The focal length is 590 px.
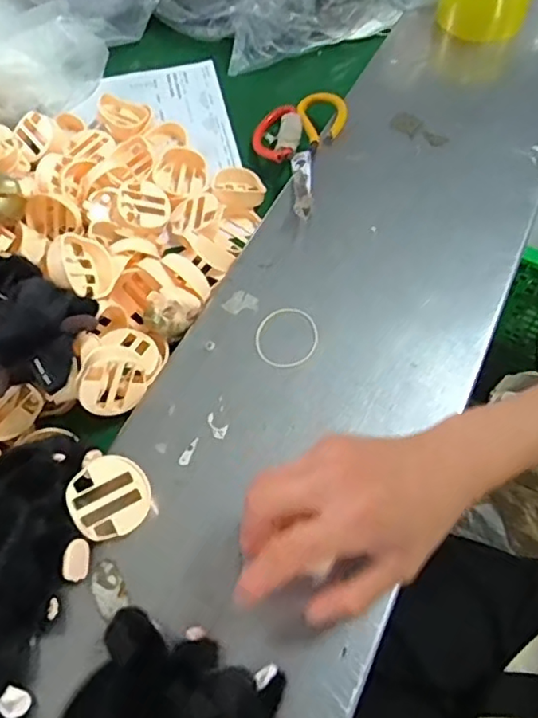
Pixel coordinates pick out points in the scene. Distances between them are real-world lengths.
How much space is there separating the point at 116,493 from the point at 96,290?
7.03 inches

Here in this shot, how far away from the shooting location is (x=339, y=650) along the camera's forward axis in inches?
15.38

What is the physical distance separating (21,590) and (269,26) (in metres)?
0.660

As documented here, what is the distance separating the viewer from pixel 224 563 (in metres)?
0.421

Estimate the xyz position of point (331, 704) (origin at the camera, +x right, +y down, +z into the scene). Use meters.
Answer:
(0.040, 0.216, 0.377)

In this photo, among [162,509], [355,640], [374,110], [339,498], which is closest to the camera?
[339,498]

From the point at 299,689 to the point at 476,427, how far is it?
0.662 ft

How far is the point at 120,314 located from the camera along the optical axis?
526 millimetres

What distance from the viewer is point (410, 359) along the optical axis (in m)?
0.491

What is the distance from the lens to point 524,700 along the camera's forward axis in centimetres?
45.1

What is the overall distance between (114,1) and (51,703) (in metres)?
0.742

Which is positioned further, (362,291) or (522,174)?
(522,174)

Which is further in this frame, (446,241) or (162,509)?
(446,241)

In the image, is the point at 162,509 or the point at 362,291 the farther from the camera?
the point at 362,291

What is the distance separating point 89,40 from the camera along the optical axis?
70.6 cm

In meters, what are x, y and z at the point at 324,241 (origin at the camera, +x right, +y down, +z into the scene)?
(0.052, -0.110, 0.544)

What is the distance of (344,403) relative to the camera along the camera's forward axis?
0.474 m

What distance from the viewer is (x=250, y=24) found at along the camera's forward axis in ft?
2.313

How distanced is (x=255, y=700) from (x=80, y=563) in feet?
0.475

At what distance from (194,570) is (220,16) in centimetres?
64.2

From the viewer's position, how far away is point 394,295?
20.70 inches

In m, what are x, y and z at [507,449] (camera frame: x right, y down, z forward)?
(0.149, 0.056, 0.364)

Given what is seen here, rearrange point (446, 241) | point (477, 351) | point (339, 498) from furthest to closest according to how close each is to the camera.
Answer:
point (446, 241)
point (477, 351)
point (339, 498)
